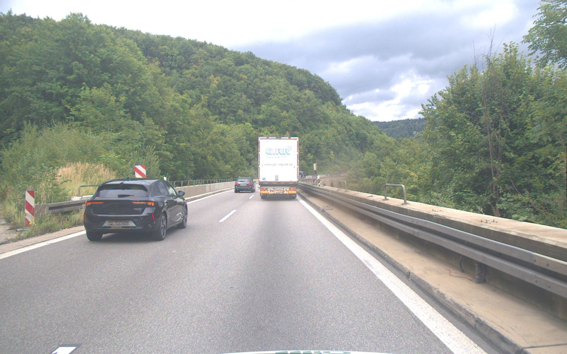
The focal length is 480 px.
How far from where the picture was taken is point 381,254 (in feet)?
30.6

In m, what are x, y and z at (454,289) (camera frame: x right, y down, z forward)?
(2.10, 1.39, 6.00)

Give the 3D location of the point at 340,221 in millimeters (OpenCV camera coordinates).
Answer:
(1688, 1478, 15516)

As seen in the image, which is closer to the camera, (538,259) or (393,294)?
(538,259)

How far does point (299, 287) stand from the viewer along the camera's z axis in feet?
22.7

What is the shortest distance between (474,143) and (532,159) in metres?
2.43

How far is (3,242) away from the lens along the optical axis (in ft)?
39.5

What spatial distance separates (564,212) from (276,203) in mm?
19213

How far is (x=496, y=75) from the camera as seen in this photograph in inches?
693

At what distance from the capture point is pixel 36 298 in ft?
20.4

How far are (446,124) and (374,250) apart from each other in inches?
484

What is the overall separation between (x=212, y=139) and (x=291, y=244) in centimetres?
6653

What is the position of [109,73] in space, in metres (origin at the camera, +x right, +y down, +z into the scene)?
(-22.08, -11.85, 58.96)

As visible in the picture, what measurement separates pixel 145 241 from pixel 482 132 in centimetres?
1271

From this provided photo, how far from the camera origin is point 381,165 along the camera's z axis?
124 feet

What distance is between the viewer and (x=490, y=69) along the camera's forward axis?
55.9 ft

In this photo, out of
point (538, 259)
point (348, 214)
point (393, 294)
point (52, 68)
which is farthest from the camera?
point (52, 68)

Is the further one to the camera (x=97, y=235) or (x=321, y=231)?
(x=321, y=231)

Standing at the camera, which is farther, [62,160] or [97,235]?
[62,160]

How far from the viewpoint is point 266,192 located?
29.8 meters

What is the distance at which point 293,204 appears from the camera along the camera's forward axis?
28.0 metres

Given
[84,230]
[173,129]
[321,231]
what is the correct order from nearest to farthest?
[84,230] → [321,231] → [173,129]

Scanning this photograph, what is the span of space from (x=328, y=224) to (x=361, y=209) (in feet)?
6.42
